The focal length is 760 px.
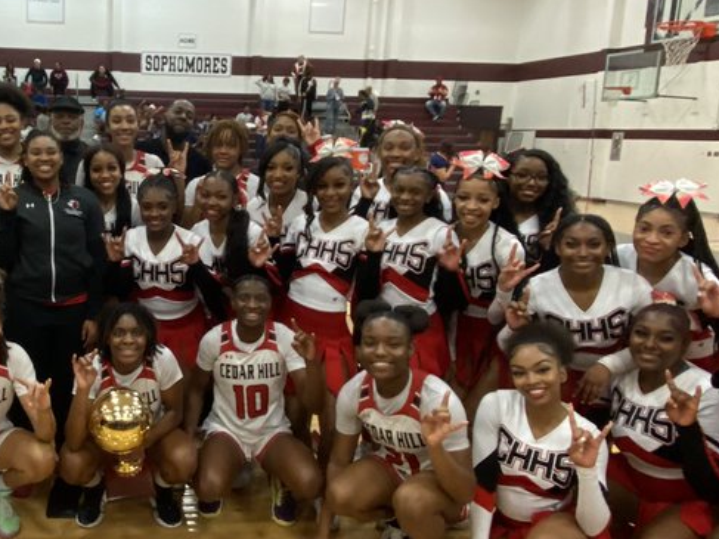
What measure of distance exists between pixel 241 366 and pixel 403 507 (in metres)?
0.90

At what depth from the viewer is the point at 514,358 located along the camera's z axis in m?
2.88

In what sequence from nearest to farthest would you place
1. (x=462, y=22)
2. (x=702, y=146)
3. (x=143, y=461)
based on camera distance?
1. (x=143, y=461)
2. (x=702, y=146)
3. (x=462, y=22)

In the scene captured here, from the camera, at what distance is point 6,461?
9.83 feet

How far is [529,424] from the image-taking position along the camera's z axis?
9.87 ft

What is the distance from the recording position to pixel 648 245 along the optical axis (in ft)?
11.5

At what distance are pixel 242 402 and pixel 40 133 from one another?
1574mm

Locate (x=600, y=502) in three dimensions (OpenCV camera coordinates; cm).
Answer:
(76, 79, 294)

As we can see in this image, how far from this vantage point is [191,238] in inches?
143

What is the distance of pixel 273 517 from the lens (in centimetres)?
355

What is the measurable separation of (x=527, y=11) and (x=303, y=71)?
828 cm

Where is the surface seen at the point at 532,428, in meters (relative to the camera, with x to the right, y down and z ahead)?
(0.56, 0.57, 3.01)

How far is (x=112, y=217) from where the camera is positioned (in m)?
3.76

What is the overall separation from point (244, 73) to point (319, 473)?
19.6 meters

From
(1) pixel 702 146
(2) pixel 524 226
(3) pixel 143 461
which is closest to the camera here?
(3) pixel 143 461

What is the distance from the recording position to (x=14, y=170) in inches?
149

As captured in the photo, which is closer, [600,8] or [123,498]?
[123,498]

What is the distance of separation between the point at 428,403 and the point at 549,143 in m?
21.7

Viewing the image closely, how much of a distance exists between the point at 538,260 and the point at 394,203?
73 cm

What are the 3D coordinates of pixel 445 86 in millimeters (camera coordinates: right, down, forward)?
(2172, -5340, 23690)

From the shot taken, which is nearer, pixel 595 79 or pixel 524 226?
pixel 524 226

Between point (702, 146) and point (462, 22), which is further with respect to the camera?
point (462, 22)

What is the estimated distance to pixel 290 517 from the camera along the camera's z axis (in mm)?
3527
